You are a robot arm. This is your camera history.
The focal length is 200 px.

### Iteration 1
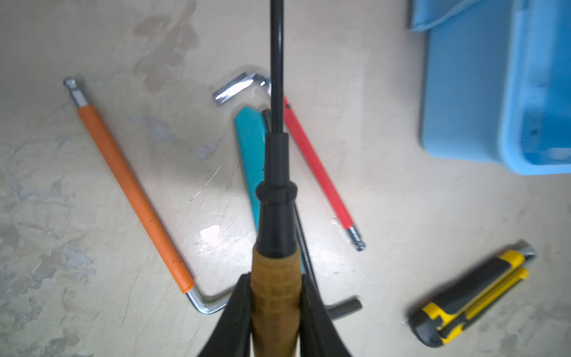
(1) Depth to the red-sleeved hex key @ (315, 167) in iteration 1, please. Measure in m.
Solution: 0.174 m

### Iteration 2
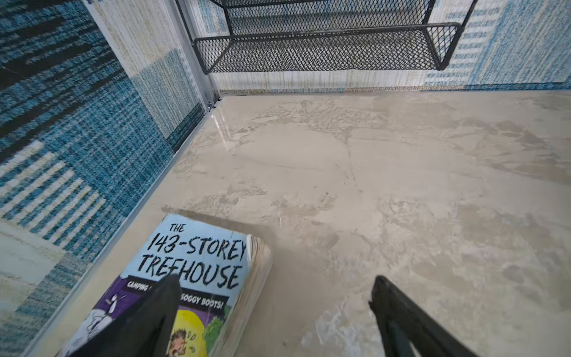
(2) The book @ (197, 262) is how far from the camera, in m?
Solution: 0.176 m
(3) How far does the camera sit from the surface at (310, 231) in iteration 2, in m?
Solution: 0.208 m
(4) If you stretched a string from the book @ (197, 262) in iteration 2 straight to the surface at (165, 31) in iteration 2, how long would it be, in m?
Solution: 0.386 m
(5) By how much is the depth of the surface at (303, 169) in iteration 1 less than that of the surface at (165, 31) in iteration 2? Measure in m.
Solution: 0.181 m
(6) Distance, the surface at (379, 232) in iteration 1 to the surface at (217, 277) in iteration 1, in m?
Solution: 0.162 m
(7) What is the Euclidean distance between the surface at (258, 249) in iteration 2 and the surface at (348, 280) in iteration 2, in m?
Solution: 0.083 m
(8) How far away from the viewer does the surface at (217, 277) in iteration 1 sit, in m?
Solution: 0.182 m
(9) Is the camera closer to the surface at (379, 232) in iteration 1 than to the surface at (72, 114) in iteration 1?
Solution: no
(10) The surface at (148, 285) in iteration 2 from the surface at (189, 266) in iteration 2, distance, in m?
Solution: 0.037 m
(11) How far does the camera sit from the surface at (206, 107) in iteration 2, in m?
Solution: 0.469 m
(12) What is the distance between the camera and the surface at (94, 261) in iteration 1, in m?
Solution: 0.167 m
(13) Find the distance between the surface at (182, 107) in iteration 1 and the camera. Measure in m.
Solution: 0.164 m
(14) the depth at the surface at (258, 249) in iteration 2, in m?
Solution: 0.161 m
